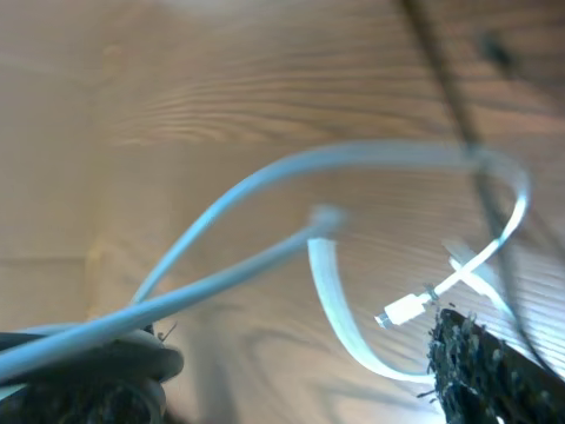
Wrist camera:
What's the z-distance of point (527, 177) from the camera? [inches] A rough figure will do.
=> 8 in
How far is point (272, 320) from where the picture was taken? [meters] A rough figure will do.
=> 0.38 m
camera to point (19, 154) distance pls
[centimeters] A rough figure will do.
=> 75 cm
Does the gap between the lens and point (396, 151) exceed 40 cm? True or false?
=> false
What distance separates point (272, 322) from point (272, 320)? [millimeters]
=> 1 mm
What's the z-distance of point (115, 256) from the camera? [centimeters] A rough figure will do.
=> 74 cm
